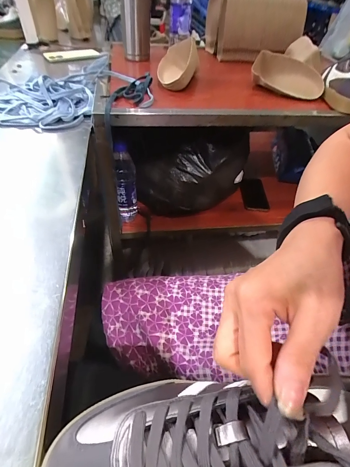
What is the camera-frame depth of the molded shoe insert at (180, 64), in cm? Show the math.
Edges: (194, 40), (164, 88)
Physical size across the view ≈ 13.9 cm
Apparent size = √((194 − 164)² + (88 − 40)²) = 57 px
Focal length ≈ 260 px
Distance from the camera = focal length × physical size ÷ apparent size = 260 × 13.9 ÷ 57 = 63.4 cm
